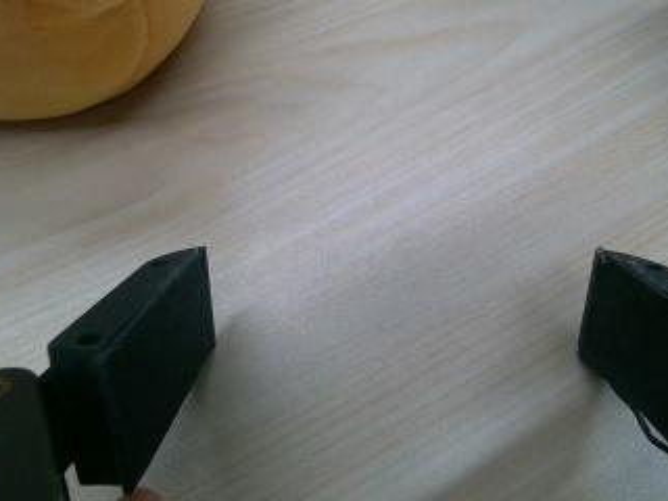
What depth would a depth sensor at the camera report for the spot at pixel (122, 295), in m? Answer in a sentence. Answer: I'd say 0.073m.
What's the distance from my viewpoint to the spot at pixel (495, 332), in m? Answer in a sentence. Answer: Its depth is about 0.105m.
What's the camera-distance offset of the spot at pixel (314, 107) beyond the spot at pixel (289, 289), in m? Tell me briefly. Answer: 0.026m, approximately.
What's the depth to the spot at pixel (249, 232), in m? Tell me briefly. Answer: 0.120m or so.
Judging from the image, how far is the spot at pixel (122, 295) from the spot at pixel (249, 232), in m? Tell me briefly. Answer: 0.049m or so.
